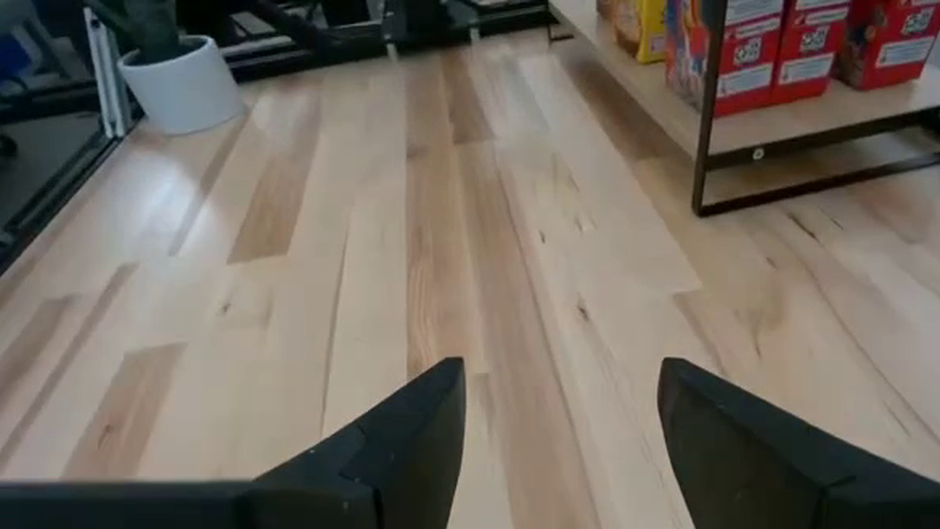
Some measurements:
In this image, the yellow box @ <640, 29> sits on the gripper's right.
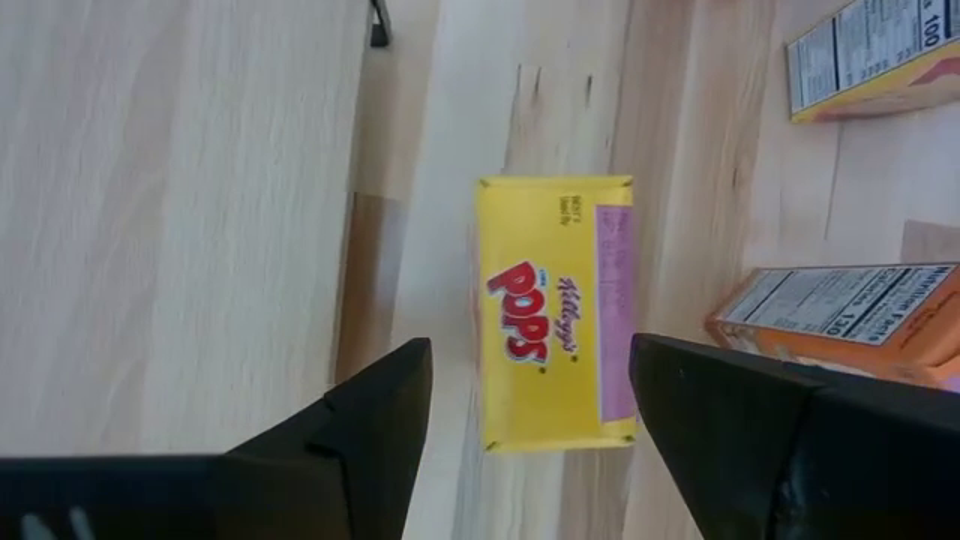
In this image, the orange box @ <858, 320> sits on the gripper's right.
